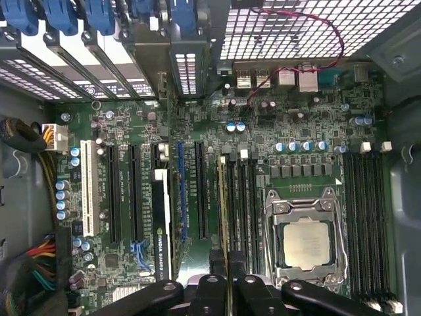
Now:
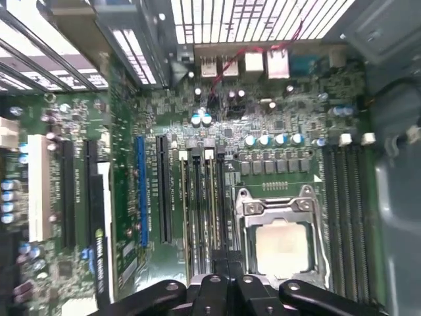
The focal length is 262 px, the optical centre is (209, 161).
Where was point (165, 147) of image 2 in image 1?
[203, 152]
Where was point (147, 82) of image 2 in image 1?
[188, 93]
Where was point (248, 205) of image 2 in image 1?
[277, 205]
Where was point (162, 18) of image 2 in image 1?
[213, 41]
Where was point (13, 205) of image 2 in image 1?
[65, 203]
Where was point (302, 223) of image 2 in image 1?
[325, 221]
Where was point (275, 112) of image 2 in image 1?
[301, 121]
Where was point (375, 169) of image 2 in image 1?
[391, 174]
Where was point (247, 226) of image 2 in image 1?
[275, 224]
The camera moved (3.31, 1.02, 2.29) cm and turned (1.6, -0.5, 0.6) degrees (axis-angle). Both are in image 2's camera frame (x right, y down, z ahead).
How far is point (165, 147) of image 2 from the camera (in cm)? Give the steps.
Match in image 1: (203, 152)
Lens distortion: small
Without the rotation = (203, 152) rotated by (-1.6, 0.5, -0.6) degrees = (205, 159)
Shift in x = 205 − 165 = 40 px
Pixels from centre = 205 − 209 = -4 px
Depth = (focal length × move right − pixels from centre × move ahead) ÷ shift = (262 × 3.31 − (-4) × 2.29) ÷ 40 = (867.22 − (-9.16)) ÷ 40 = 876.38 ÷ 40 = 21.9 cm
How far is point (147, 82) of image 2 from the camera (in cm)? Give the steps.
Match in image 1: (188, 93)
Lens distortion: small
Without the rotation = (188, 93) rotated by (-1.6, 0.5, -0.6) degrees = (190, 101)
Shift in x = 190 − 147 = 43 px
Pixels from centre = 190 − 209 = -19 px
Depth = (focal length × move right − pixels from centre × move ahead) ÷ shift = (262 × 3.31 − (-19) × 2.29) ÷ 43 = (867.22 − (-43.51)) ÷ 43 = 910.73 ÷ 43 = 21.2 cm
